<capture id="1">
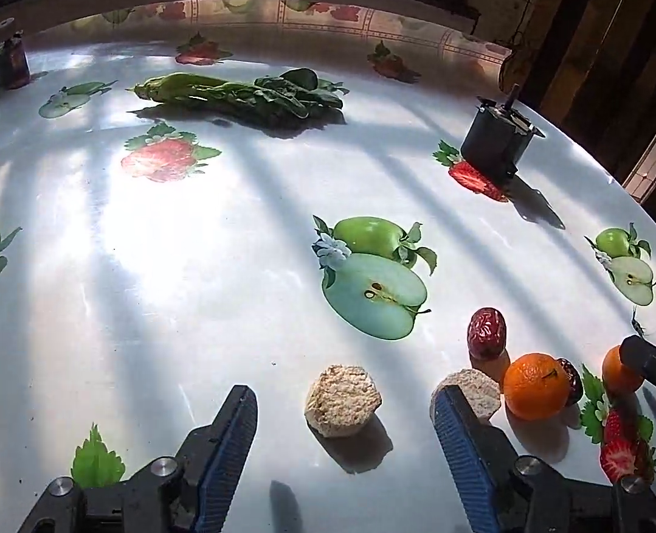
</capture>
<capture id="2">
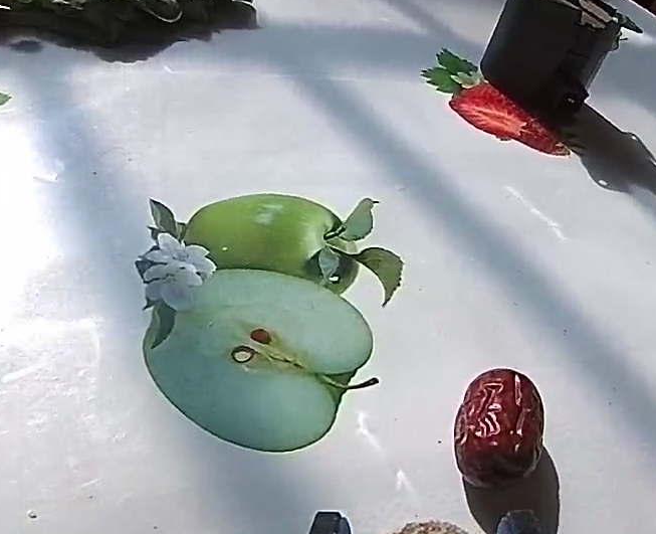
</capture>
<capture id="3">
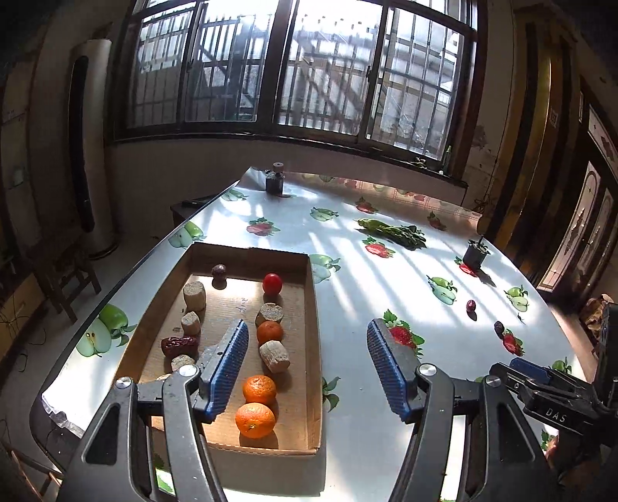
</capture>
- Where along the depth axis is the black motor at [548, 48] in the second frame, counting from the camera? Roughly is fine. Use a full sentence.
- Seen from the camera, the black motor at [548, 48] in the second frame lies at a depth of 27 cm.
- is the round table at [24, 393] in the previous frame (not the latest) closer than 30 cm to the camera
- Yes
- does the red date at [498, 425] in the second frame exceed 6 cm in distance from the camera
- Yes
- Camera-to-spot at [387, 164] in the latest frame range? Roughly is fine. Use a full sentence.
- The camera is separated from the spot at [387, 164] in the latest frame by 126 cm.
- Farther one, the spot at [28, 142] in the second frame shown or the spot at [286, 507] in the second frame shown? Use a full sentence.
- Depth comparison of the spot at [28, 142] in the second frame shown and the spot at [286, 507] in the second frame shown: the farther is the spot at [28, 142] in the second frame shown.
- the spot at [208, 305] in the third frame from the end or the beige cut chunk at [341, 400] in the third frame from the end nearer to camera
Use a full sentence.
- Weighing the spot at [208, 305] in the third frame from the end against the beige cut chunk at [341, 400] in the third frame from the end for camera distance, the nearer is the beige cut chunk at [341, 400] in the third frame from the end.
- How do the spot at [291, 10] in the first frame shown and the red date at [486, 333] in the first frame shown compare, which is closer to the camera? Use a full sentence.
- Depth-wise, of the spot at [291, 10] in the first frame shown and the red date at [486, 333] in the first frame shown, the nearer is the red date at [486, 333] in the first frame shown.
